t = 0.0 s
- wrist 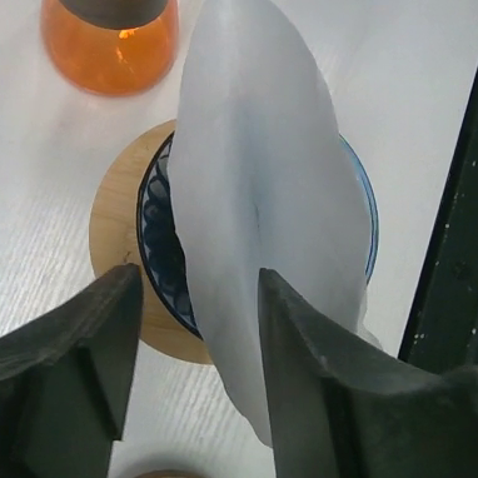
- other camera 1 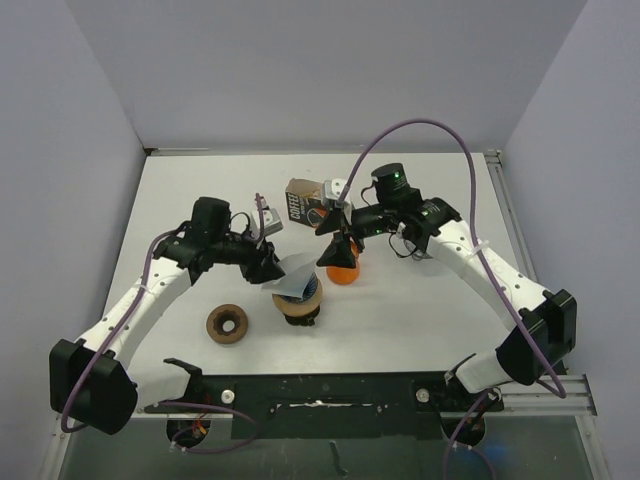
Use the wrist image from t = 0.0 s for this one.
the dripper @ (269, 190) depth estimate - 0.145 m
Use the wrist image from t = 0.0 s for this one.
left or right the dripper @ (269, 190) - right
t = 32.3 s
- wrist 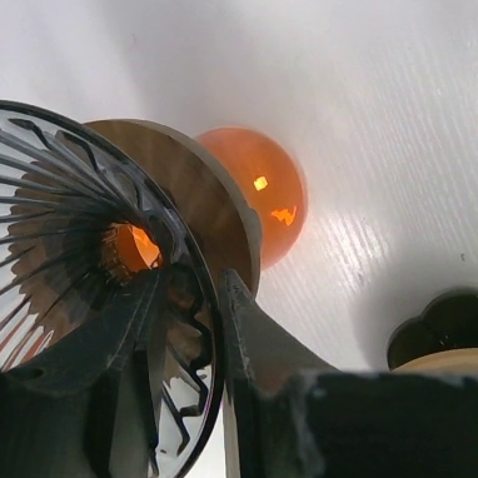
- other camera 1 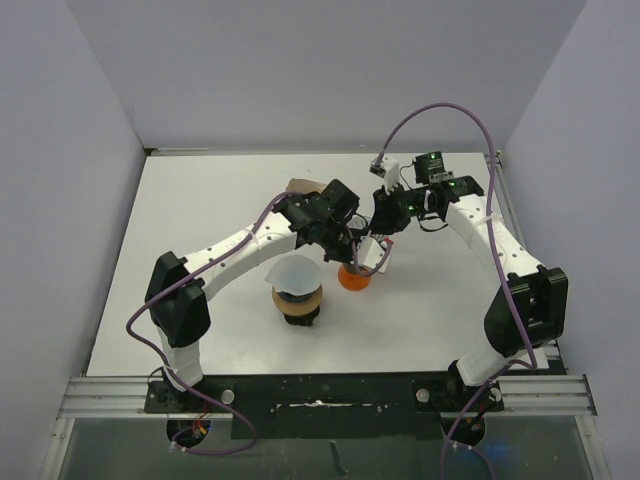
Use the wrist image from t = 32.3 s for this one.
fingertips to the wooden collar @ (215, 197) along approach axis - 0.020 m
